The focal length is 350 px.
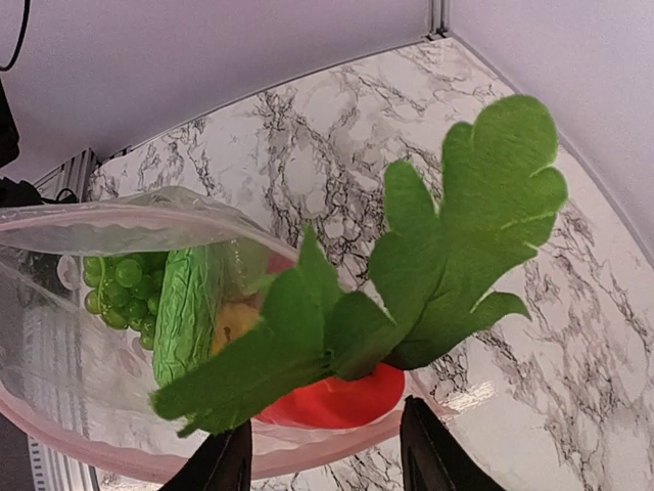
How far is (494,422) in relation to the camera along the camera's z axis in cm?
26.6

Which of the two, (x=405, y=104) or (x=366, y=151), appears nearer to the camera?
(x=366, y=151)

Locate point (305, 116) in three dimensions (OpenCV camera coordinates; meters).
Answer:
(-0.019, -0.182, 0.488)

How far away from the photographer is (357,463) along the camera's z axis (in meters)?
0.273

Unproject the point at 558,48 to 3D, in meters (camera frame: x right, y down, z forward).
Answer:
(0.320, -0.259, 0.345)

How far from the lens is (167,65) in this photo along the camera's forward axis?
50.9 centimetres

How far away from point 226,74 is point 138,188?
25.4 centimetres

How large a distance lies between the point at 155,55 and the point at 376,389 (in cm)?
59.5

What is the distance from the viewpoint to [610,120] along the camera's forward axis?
31.2cm

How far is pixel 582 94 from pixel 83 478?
0.792 metres

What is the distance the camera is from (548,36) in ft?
1.151

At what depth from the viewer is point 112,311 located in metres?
0.214

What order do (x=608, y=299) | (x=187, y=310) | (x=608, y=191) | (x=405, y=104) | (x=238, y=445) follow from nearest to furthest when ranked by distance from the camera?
(x=238, y=445) → (x=187, y=310) → (x=608, y=299) → (x=608, y=191) → (x=405, y=104)

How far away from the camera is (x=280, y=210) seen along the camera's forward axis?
41.6 centimetres

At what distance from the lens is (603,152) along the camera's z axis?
0.343 m

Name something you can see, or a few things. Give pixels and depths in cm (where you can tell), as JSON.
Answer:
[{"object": "leaves", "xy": [429, 266]}, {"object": "green vegetable", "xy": [189, 307], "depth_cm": 20.7}]

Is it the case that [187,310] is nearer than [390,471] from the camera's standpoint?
Yes

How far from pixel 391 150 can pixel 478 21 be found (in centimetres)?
31.8
